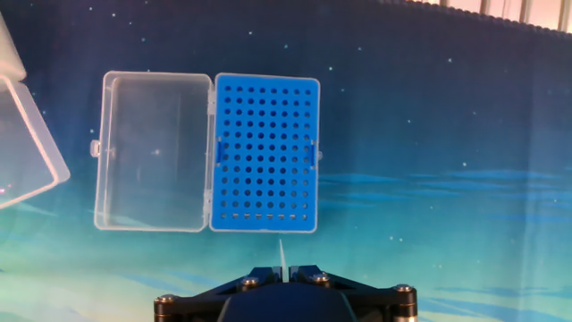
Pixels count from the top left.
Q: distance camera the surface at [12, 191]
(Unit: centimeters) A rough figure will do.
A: 32 cm
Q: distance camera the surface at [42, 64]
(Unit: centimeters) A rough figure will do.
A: 34 cm
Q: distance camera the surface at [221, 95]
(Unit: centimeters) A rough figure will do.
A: 32 cm
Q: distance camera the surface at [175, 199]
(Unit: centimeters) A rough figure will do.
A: 34 cm
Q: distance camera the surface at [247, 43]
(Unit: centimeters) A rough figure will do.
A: 36 cm
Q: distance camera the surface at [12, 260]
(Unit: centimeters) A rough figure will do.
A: 32 cm
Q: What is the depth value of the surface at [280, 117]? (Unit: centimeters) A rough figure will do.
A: 32 cm
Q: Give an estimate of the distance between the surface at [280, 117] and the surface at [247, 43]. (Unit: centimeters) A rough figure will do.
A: 8 cm
